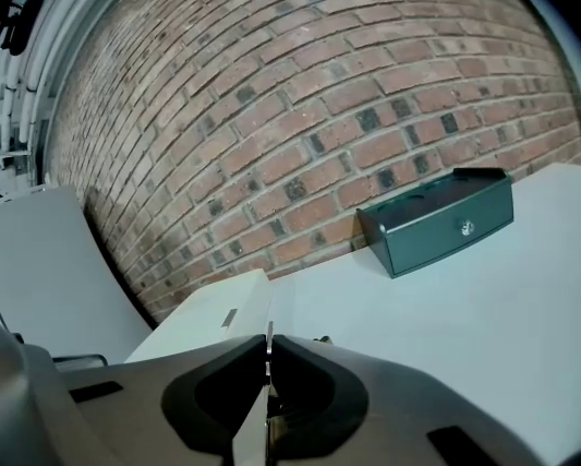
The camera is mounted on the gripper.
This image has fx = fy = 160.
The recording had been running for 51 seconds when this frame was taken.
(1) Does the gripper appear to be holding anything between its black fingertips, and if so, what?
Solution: No, it does not appear to be holding any clear object.
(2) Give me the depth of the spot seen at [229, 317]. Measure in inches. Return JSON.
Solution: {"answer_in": 7}
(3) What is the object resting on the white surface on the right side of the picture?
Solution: A dark green metal box
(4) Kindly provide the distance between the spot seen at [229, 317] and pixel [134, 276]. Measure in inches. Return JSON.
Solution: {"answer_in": 27}
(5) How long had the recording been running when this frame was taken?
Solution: It had been running for 51 seconds.
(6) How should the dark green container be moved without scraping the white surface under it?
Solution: Grip it firmly by its sides and lift it straight up rather than dragging it.
